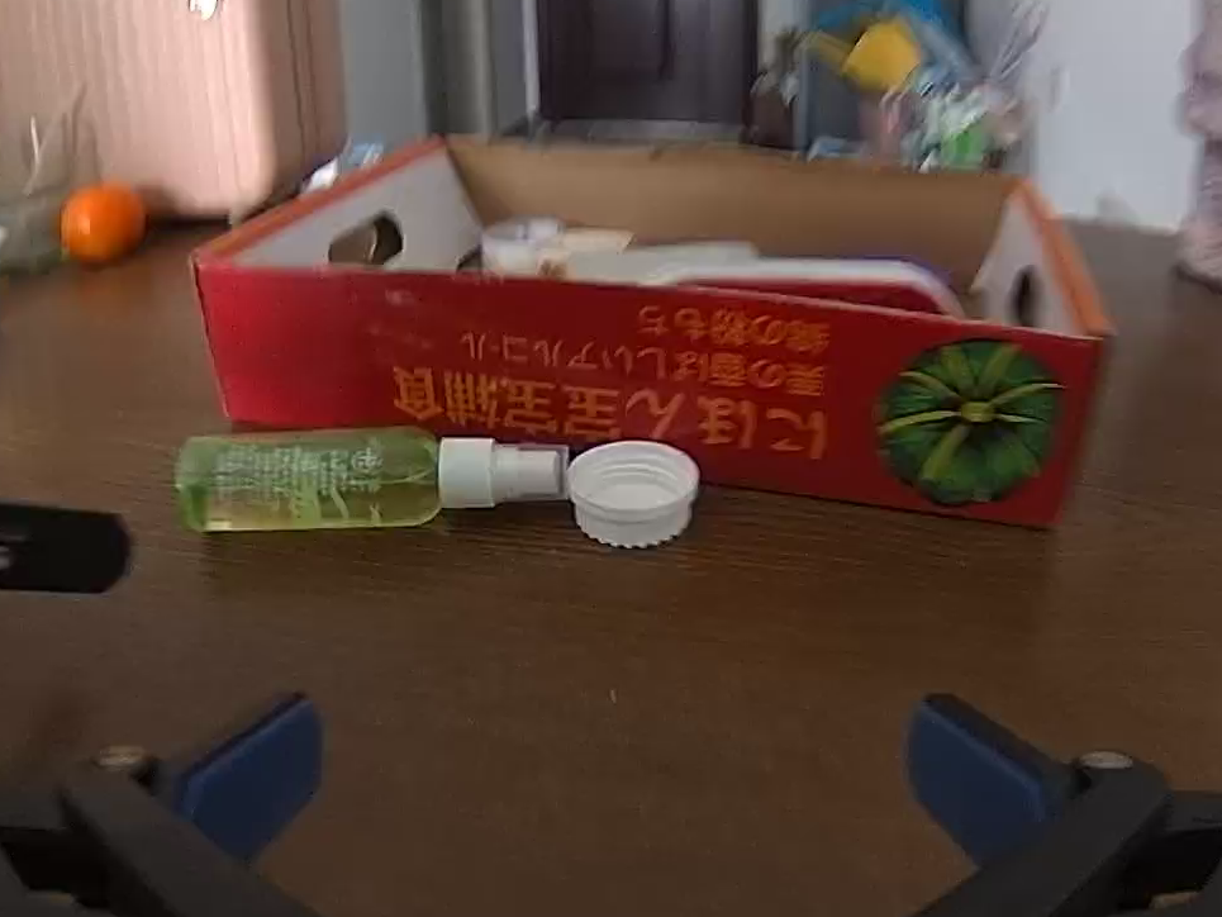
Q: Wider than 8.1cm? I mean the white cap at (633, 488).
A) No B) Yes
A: A
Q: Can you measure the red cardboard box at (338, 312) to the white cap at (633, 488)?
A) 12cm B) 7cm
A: A
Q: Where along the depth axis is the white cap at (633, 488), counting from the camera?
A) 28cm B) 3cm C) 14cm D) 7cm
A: A
